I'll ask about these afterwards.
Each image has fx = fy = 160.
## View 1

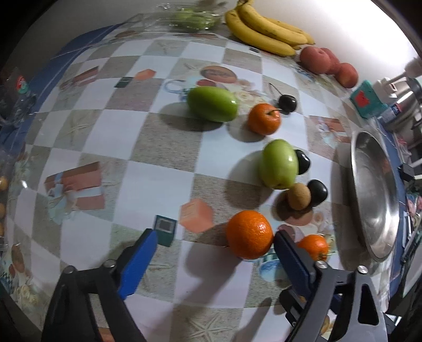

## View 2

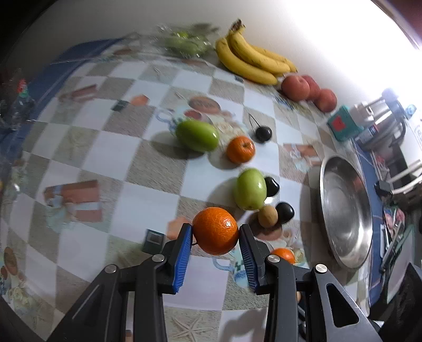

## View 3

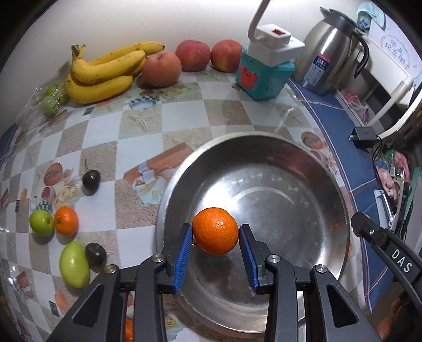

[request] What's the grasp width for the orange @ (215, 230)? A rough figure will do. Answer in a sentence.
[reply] To fit around the orange @ (215, 230), the fingers should spread 0.03 meters.
